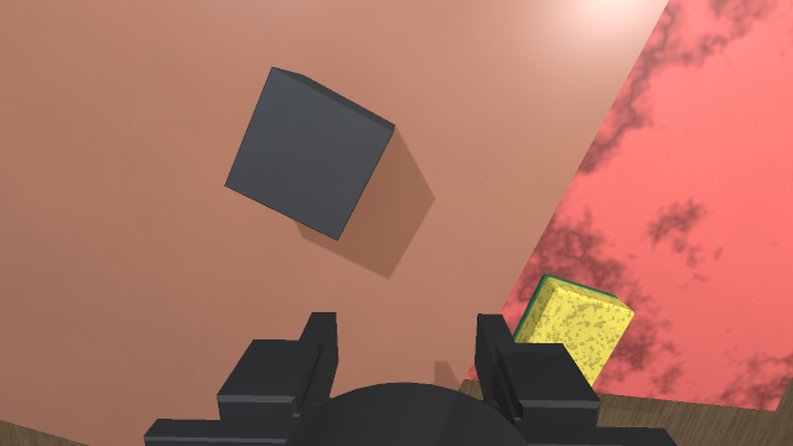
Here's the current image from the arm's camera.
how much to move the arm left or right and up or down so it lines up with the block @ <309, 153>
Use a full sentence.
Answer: The lateral and vertical move bringing the gripper in line with the block @ <309, 153> is 4.7 cm to the left and 5.7 cm up.
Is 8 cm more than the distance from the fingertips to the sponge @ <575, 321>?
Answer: No.
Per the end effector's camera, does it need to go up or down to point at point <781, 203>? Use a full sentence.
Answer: Seen from the hand camera, aiming at point <781, 203> calls for a shift up.
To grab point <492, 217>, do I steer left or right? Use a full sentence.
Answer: In the photo, point <492, 217> is found to the right of the gripper.
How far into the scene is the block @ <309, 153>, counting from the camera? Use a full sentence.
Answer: From the lens, the block @ <309, 153> is about 18.5 cm away.
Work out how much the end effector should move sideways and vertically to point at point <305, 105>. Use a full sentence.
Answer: For the TCP to aim directly at point <305, 105>, the required in-plane correction is 4.7 cm to the left and 7.8 cm up.
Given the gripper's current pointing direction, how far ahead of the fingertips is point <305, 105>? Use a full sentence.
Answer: Only counting the approach direction, point <305, 105> is forward of the fingertip plane by 6.7 cm.
